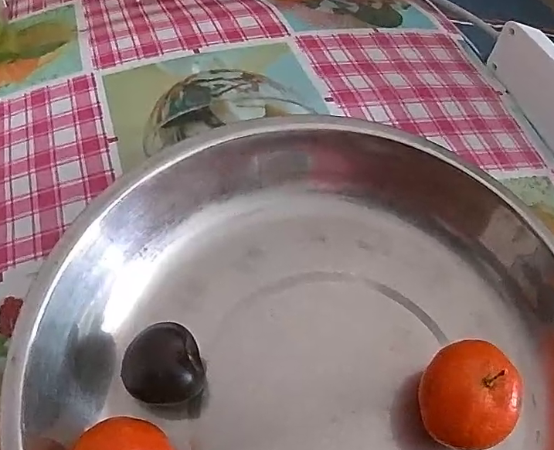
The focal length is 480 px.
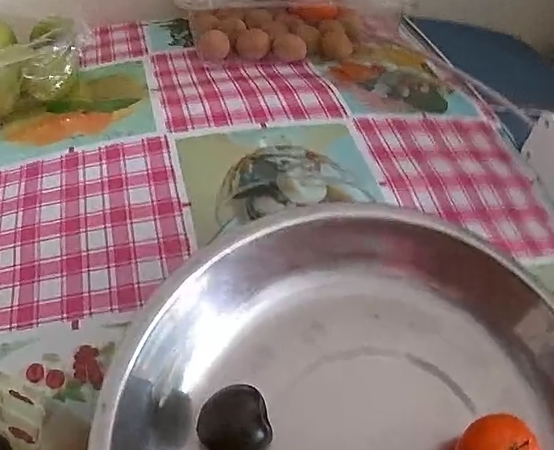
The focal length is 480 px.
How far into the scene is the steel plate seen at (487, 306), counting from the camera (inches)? 9 inches
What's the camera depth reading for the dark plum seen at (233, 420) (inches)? 6 inches
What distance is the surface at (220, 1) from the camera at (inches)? 12 inches
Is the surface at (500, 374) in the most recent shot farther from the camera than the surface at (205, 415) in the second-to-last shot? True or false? True
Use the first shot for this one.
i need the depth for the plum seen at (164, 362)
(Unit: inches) 6 inches
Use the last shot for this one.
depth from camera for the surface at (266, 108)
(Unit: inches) 13 inches
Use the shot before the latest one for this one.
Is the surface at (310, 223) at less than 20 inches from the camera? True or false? True
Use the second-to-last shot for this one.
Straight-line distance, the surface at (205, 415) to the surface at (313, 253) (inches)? 3 inches
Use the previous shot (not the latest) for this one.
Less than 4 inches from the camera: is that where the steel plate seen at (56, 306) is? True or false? False
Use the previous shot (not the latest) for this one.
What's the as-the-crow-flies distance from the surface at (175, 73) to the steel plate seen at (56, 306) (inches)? 6 inches
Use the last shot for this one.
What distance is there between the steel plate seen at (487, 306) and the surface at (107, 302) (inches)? 7 inches
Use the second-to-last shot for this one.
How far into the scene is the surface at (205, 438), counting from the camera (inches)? 6 inches
